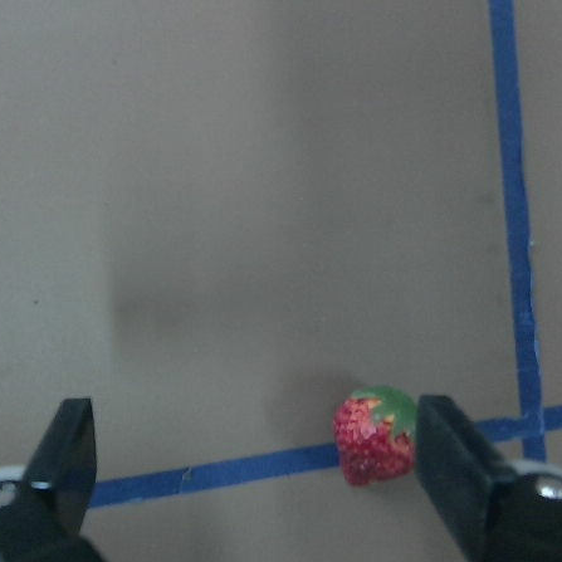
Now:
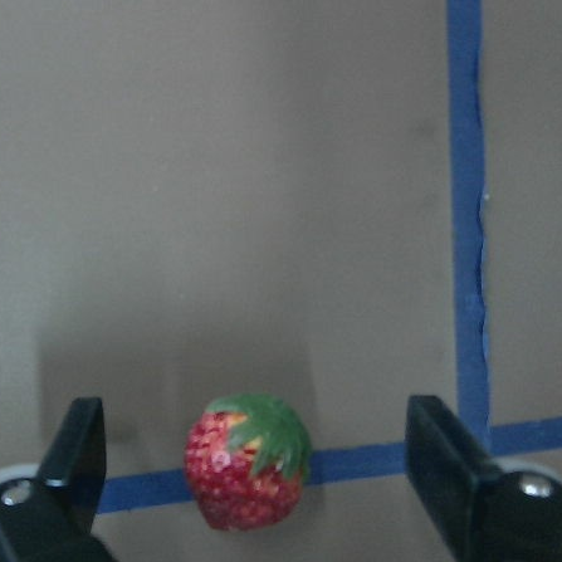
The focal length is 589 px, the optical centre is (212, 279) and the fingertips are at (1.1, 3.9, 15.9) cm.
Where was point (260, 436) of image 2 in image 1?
[393, 413]
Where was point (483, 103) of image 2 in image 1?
[526, 180]
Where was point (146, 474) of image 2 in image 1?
[299, 448]
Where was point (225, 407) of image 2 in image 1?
[365, 395]
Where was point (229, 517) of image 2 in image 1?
[374, 470]
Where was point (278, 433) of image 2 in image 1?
[405, 410]
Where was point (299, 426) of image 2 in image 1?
[411, 406]
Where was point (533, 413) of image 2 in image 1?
out of view
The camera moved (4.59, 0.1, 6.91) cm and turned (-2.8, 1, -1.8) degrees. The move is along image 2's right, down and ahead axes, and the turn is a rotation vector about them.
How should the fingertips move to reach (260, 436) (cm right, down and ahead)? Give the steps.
Same point in image 1: (393, 413)
Lens distortion: small
Corrected for the turn = (393, 413) rotated by (2.8, -1, 1.8) degrees = (376, 388)
Parallax in x = 376 - 260 = 116 px
Pixels from centre = 376 - 212 = 164 px
Depth = (focal length * move right - pixels from centre * move ahead) / parallax = (589 * 4.59 - 164 * 6.91) / 116 = (2703.51 - 1133.24) / 116 = 1570.27 / 116 = 13.5 cm
Right of the camera = (x - centre x) * depth / focal length = (260 - 212) * 13.5 / 589 = 1.1 cm
Down from the camera = (y - centre y) * depth / focal length = (436 - 279) * 13.5 / 589 = 3.6 cm
From the fingertips = (right, down, depth) - fingertips = (1.1, 3.6, 13.5) - (1.1, 3.9, 15.9) = (0.0, -0.3, -2.4) cm
If I closed now, would that point be between the fingertips? yes
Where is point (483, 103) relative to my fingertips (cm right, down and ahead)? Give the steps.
Same point in image 1: (526, 180)
Lens distortion: small
Corrected for the turn = (526, 180) rotated by (2.8, -1, 1.8) degrees = (519, 161)
Parallax in y = 161 - 103 = 58 px
Pixels from centre = 161 - 279 = -118 px
Depth = (focal length * move down - pixels from centre * move ahead) / parallax = (589 * 0.1 - (-118) * 6.91) / 58 = (58.9 - (-815.38)) / 58 = 874.28 / 58 = 15.1 cm
Right of the camera = (x - centre x) * depth / focal length = (483 - 212) * 15.1 / 589 = 6.9 cm
Down from the camera = (y - centre y) * depth / focal length = (103 - 279) * 15.1 / 589 = -4.5 cm
From the fingertips = (right, down, depth) - fingertips = (6.9, -4.5, 15.1) - (1.1, 3.9, 15.9) = (5.8, -8.4, -0.8) cm
If I closed now, would that point be between the fingertips? no
